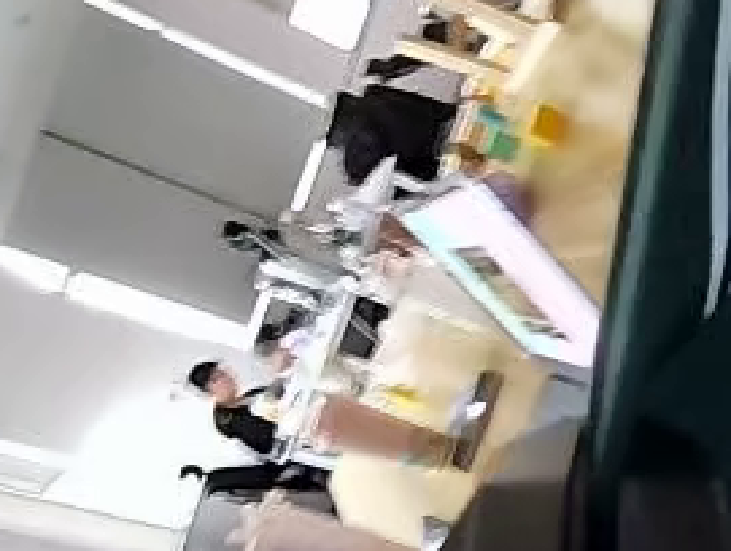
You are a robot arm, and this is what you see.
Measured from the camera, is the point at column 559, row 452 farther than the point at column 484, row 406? no
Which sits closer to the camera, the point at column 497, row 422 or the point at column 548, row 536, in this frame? the point at column 548, row 536
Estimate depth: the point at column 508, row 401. 90.6 cm
